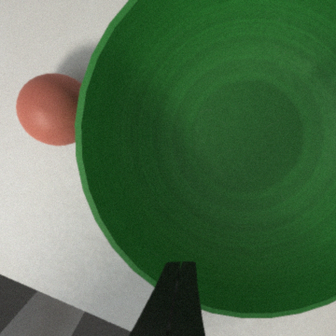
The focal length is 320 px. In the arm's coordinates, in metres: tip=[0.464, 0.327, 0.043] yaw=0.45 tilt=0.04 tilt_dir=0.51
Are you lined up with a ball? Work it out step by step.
Ball: pixel (50, 108)
Where the gripper would land: (188, 191)
Error right in the picture ~ -0.073 m
Error up in the picture ~ 0.055 m
Picture right, in the arm's axes = (cos(yaw), sin(yaw)) = (cos(0.45), sin(0.45)) = (0.900, 0.435)
Picture up, in the arm's axes = (-sin(yaw), cos(yaw)) = (-0.435, 0.900)
Move = error right * picture right + error up * picture up = -0.073 * (0.900, 0.435) + 0.055 * (-0.435, 0.900) = (-0.090, 0.018) m
Goal = tip + move = (0.464, 0.327) + (-0.090, 0.018) = (0.374, 0.345) m
Distance to move = sqrt((-0.090)**2 + 0.018**2) = 0.092 m
Lined up (within 0.02 m)? 0.092 >= 0.02, so no
